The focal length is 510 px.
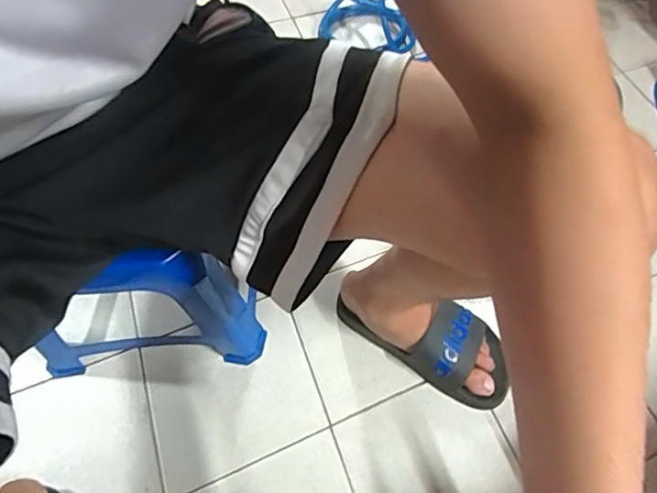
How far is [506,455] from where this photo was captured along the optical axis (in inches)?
25.92

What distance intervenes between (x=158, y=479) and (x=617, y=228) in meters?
0.639

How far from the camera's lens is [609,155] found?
20.8 cm

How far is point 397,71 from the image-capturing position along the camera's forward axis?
333 mm

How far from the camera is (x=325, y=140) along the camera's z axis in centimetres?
35.2

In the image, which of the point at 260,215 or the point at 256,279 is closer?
the point at 260,215

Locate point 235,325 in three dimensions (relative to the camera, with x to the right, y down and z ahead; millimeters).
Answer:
(-109, 93, 684)

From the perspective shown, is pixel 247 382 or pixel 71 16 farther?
pixel 247 382

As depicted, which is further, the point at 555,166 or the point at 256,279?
the point at 256,279

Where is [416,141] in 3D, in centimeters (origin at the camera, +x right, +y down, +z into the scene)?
(5.8, -6.8, 32.1)

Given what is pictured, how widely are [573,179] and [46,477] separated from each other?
27.68 inches

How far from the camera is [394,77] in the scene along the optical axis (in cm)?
33.0

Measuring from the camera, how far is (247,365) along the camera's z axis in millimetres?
746

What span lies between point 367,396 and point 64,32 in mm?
591

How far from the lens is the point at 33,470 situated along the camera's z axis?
0.700 m

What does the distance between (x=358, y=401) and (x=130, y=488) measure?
0.913 ft

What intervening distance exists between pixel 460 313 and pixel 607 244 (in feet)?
1.627

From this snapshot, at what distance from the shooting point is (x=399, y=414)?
27.37 inches

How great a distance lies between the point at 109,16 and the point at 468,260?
0.236 m

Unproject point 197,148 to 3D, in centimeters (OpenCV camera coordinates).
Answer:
(-9.6, -7.6, 40.2)

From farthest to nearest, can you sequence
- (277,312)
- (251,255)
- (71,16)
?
1. (277,312)
2. (251,255)
3. (71,16)

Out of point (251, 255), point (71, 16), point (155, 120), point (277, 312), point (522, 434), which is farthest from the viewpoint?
point (277, 312)

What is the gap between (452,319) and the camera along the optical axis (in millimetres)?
688
